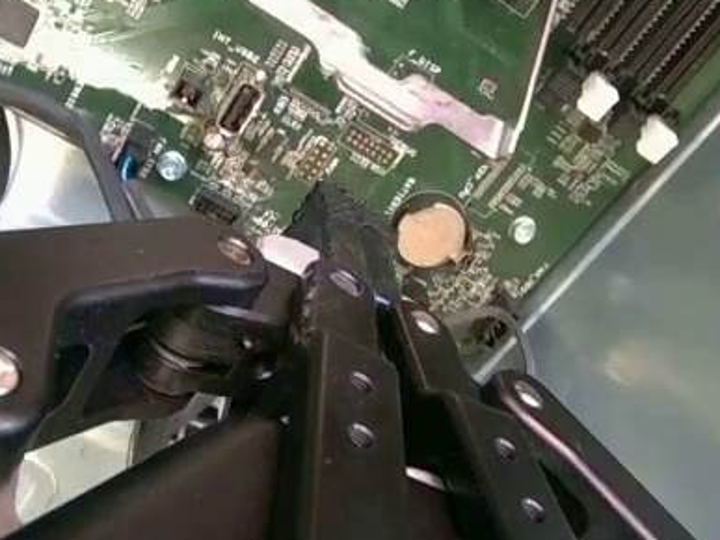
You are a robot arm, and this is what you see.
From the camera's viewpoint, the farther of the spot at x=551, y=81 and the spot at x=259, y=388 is the spot at x=551, y=81.
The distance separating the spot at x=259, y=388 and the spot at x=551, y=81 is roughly 10.8 cm.
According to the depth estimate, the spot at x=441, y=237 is 21.1 cm from the camera.
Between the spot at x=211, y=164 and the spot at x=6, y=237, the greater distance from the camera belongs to the spot at x=211, y=164.
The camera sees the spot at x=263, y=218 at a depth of 20.9 cm.
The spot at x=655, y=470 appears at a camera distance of 16.3 cm.
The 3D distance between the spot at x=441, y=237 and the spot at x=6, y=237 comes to 14.1 cm.
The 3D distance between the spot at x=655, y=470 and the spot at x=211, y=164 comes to 13.1 cm.
